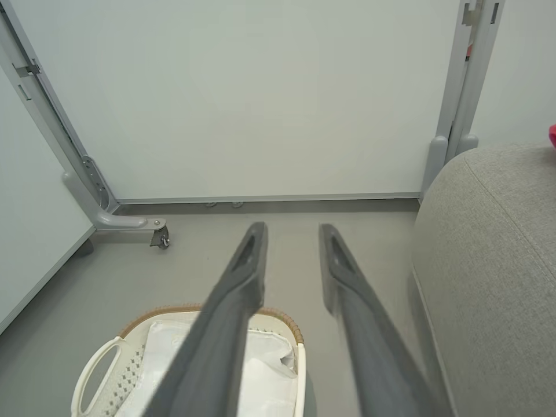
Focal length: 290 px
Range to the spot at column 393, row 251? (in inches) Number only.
29.0
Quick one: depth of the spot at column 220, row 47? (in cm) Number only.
66.9
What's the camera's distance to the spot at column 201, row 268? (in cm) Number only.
78.7
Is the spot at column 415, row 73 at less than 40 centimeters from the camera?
No
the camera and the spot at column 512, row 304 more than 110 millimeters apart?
Yes
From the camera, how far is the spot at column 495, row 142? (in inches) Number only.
27.1
